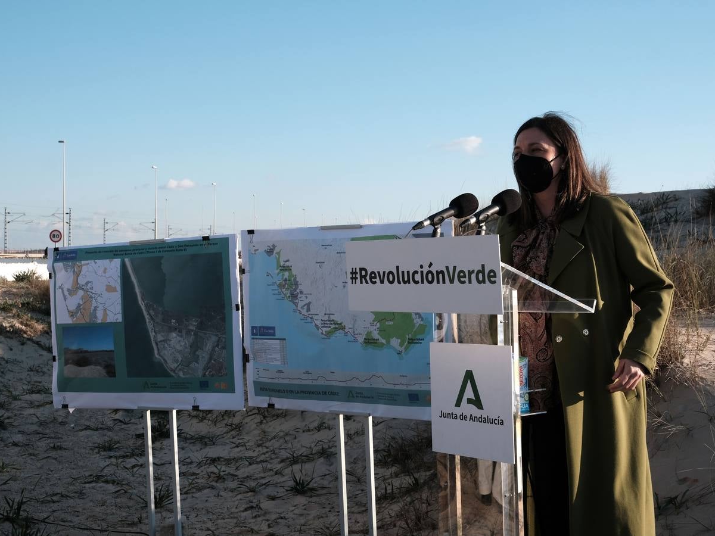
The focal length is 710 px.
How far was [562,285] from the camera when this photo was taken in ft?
9.79

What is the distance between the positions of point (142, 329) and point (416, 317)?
2134 millimetres

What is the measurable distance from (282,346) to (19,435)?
582 cm

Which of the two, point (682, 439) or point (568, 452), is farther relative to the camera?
point (682, 439)

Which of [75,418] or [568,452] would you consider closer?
[568,452]

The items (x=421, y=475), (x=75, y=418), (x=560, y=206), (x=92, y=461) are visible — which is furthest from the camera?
(x=75, y=418)

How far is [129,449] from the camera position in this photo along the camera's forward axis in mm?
8469

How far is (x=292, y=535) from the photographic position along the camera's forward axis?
17.3ft

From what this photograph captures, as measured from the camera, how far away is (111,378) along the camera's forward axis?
5306 mm

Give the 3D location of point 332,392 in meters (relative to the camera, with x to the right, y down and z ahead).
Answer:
(-0.16, 0.80, 4.54)

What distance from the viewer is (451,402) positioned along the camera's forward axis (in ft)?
8.04

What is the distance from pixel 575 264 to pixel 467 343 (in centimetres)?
74

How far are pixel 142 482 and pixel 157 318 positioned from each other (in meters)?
2.72

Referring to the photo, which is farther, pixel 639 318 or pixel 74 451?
pixel 74 451

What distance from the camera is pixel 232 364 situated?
4.91 metres

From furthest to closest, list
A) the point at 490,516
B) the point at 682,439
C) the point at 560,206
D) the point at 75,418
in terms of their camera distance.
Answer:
the point at 75,418 → the point at 682,439 → the point at 560,206 → the point at 490,516

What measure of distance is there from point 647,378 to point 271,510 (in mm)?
3162

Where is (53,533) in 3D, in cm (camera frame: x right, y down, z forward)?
(-231, 202, 536)

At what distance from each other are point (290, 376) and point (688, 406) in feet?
9.20

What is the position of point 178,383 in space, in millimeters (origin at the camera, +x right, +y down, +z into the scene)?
(-1287, 829, 5076)

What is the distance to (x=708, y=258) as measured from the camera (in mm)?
8129

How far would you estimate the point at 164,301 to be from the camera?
16.8 ft

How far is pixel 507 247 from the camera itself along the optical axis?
3237 mm
